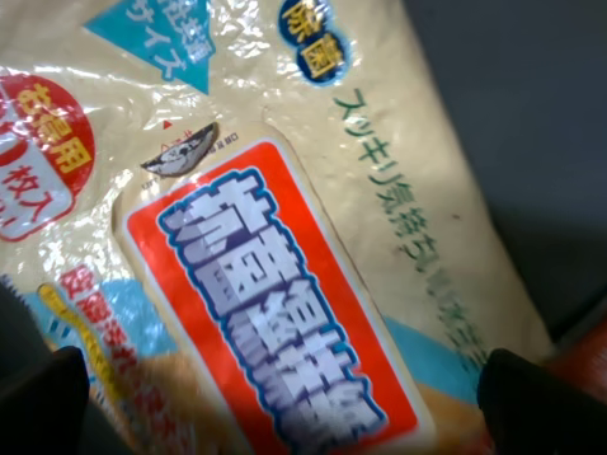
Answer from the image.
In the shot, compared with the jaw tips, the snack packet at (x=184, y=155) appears higher.
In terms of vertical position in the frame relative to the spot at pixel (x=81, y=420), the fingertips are further up.
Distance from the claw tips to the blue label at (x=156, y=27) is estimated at 84 millimetres.
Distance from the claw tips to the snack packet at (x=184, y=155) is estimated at 55 millimetres.
